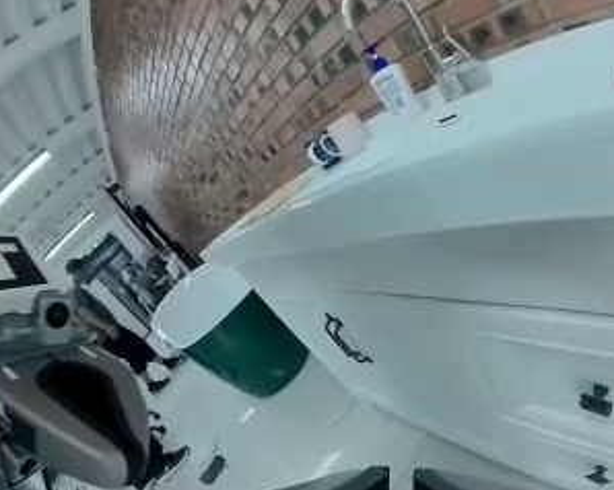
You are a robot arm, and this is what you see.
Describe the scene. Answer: The tilted view shows a white counter and cabinet with dark handles against a brick-patterned wall. A faucet, a pump bottle and cups are on or by the counter, and a green bin with a white top stands on the floor beside it. Robotic equipment and at least one person are visible in the background on the left.
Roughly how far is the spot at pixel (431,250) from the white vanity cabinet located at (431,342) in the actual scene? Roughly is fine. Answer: 7 in
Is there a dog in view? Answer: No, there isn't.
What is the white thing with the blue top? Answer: It is a pump bottle.
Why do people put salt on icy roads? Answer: To help melt the ice.
